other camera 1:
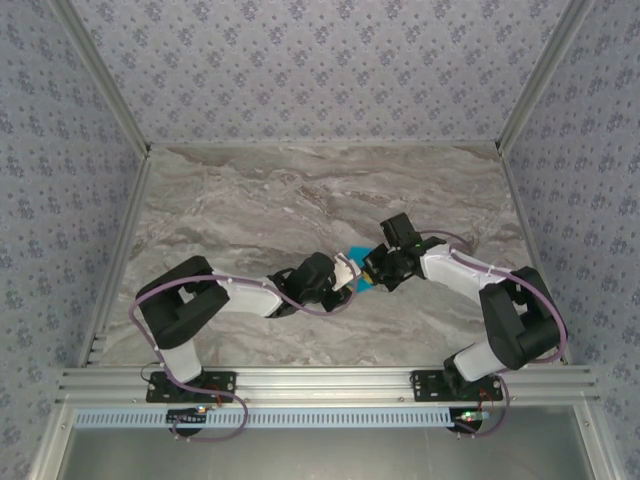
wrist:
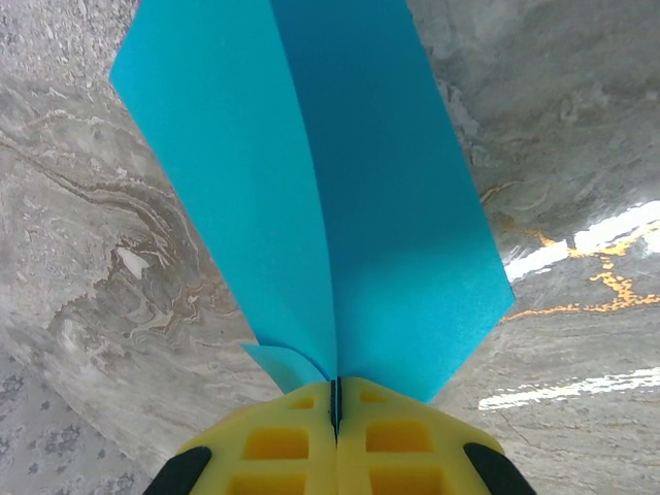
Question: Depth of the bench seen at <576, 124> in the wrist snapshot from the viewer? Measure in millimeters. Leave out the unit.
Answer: 72

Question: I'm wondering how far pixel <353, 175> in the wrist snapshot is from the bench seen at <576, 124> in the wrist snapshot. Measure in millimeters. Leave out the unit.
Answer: 44

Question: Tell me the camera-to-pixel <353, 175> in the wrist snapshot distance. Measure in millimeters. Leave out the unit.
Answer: 90

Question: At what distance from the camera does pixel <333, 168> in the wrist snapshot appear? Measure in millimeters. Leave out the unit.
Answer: 92

